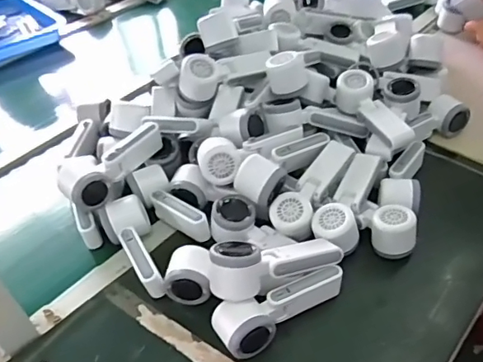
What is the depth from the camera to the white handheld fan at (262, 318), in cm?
59.0
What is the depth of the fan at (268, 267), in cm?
59.6
